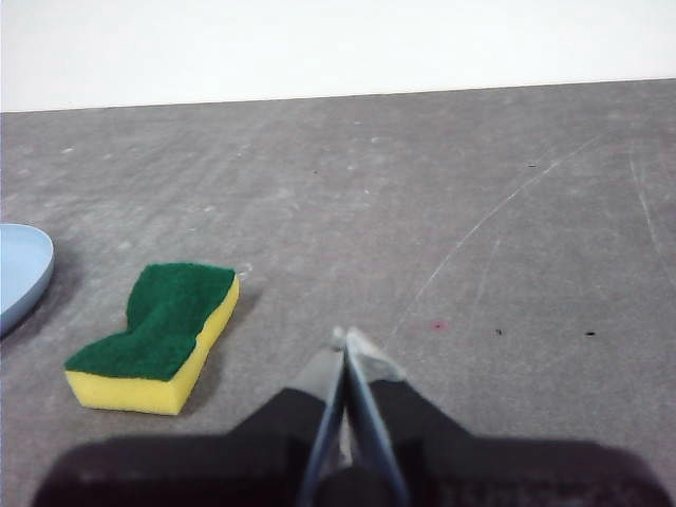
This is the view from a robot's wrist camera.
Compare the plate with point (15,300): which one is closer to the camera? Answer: point (15,300)
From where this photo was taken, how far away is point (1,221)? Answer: Somewhere near 496 mm.
